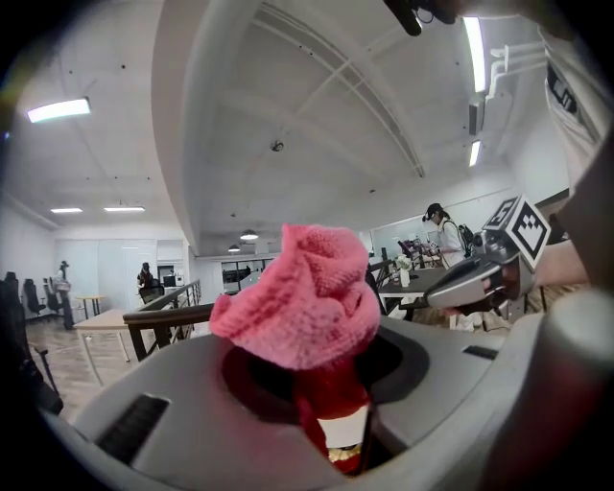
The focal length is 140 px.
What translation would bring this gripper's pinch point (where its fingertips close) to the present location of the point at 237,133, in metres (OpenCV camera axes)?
(-1.373, -1.902, 1.834)

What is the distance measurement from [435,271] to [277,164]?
346.8 cm

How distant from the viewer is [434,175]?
3.584 m

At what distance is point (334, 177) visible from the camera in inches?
148.64

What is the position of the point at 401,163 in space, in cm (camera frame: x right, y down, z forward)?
(232.4, -217.5, 339.7)

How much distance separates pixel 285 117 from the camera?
187.2 centimetres

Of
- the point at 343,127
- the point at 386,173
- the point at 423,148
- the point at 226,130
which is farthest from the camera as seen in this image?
the point at 386,173

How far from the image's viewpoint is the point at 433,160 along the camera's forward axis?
3.144 m

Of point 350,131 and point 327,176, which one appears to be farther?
point 327,176

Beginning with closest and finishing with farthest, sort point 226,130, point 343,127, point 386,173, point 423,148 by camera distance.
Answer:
point 226,130 < point 343,127 < point 423,148 < point 386,173

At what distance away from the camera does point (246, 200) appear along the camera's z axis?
3.963 meters

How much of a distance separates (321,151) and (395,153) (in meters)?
1.887

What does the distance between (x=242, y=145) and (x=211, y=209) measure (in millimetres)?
2610

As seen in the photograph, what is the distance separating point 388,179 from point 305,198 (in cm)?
274.1

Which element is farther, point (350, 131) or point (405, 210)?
point (405, 210)

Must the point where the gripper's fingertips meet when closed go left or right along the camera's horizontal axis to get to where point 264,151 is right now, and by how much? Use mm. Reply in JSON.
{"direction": "left", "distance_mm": 1055}

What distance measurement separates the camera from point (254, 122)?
1830 millimetres

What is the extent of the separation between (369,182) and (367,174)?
1.707ft

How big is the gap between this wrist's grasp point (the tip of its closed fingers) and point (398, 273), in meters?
1.585

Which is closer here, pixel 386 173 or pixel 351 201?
pixel 386 173

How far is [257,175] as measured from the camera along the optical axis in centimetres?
313.8

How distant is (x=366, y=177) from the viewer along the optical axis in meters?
3.975

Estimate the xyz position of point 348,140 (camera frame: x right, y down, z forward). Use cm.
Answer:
(63.5, -207.1, 256.6)

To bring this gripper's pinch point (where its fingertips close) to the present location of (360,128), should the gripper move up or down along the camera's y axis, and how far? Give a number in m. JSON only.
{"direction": "up", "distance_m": 2.203}

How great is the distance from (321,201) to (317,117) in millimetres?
3018

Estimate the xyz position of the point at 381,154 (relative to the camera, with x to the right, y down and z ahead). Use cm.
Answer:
(155.4, -212.4, 305.3)

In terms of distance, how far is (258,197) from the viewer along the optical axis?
3.954m
